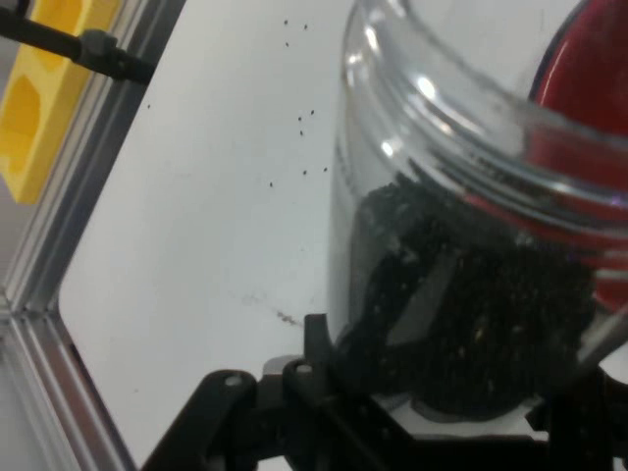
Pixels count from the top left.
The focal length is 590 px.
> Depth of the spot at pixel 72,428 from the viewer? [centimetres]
63.5 cm.
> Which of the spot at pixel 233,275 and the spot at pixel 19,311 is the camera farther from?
The spot at pixel 19,311.
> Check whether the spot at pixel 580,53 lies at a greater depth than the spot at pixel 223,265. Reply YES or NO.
NO.
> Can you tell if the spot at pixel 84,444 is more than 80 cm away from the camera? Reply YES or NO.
NO.
